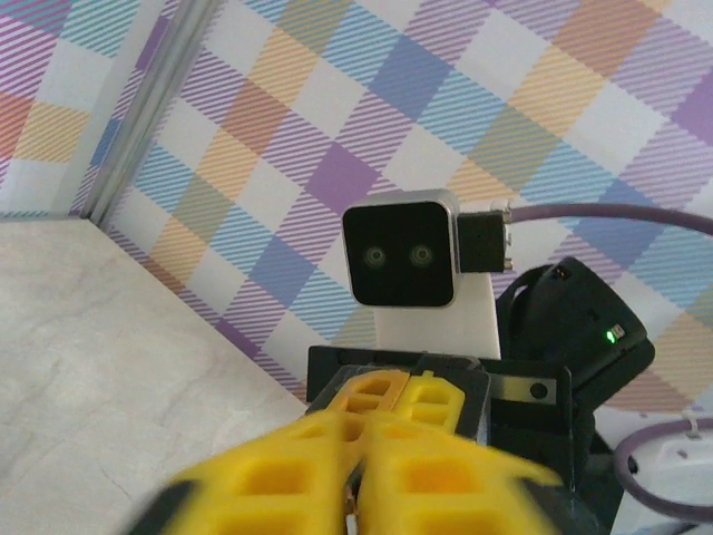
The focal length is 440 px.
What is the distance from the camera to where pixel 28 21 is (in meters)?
0.504

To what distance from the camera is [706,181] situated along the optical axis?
0.550 metres

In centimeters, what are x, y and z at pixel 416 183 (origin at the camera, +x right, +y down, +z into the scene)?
(9.6, -12.5, 64.0)

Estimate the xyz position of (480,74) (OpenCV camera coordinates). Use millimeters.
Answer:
(179, -267, 595)

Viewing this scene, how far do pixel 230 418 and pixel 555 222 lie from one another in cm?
50.3

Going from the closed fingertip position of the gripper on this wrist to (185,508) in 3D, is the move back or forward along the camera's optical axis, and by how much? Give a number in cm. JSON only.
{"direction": "back", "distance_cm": 3.6}

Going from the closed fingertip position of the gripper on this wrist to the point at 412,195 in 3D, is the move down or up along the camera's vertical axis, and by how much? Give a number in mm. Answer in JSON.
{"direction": "up", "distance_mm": 63}

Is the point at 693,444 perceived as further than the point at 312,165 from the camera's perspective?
No

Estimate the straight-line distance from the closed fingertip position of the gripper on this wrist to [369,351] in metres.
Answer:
0.083

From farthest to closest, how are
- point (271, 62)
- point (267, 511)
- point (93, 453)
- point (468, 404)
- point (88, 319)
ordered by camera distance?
point (271, 62)
point (88, 319)
point (93, 453)
point (468, 404)
point (267, 511)

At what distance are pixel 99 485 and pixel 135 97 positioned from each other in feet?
1.893

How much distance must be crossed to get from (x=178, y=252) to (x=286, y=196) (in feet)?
0.738

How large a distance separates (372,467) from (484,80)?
62.9 centimetres

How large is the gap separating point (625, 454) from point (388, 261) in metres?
0.208

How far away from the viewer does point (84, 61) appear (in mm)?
590

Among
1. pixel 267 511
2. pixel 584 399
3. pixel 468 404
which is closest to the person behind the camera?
pixel 267 511

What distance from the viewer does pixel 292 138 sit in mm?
678

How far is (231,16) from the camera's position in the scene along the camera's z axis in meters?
0.674

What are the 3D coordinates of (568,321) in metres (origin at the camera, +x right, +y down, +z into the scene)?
(0.109, 0.026, 0.216)

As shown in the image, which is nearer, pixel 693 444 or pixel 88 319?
pixel 693 444

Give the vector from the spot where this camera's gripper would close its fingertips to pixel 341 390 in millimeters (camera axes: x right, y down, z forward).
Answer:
(-4, 4, 46)

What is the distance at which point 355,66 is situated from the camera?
25.08 inches

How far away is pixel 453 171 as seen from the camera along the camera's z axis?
624mm

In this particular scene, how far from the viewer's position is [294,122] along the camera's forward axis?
26.51 inches

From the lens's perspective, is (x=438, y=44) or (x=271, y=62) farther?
(x=271, y=62)

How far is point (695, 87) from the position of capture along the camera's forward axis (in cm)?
53.7

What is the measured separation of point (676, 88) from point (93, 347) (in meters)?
0.778
